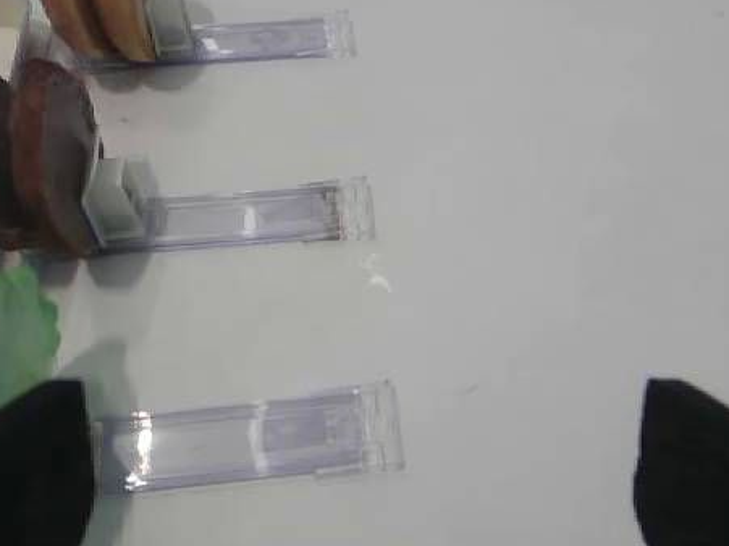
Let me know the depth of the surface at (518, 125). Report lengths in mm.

~457 millimetres.

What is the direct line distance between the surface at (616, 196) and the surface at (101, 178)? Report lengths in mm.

~265 millimetres.

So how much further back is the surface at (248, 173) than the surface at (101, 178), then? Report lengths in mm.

~59 millimetres.

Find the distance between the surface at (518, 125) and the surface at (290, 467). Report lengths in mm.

~240 millimetres.

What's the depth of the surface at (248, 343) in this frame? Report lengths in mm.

~372 millimetres.

